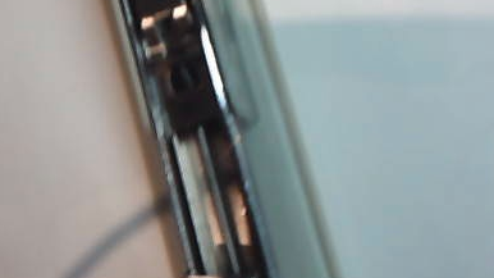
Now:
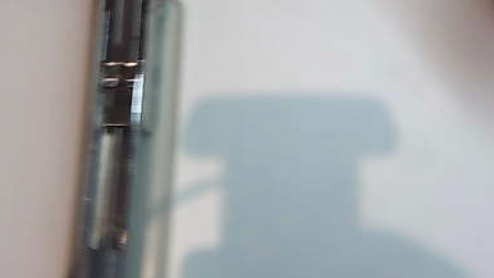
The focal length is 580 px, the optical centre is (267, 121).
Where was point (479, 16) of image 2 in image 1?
out of view
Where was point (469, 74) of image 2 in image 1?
out of view
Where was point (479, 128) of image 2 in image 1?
out of view
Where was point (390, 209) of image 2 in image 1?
out of view
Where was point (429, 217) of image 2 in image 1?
out of view
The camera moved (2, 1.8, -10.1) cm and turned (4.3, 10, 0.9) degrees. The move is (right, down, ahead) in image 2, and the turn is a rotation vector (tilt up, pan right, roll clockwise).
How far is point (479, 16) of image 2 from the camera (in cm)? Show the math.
Same point in image 1: out of view, so can't triangulate
Depth: about 25.3 cm
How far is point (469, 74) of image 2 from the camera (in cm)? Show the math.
Same point in image 1: out of view, so can't triangulate
Depth: about 24.9 cm
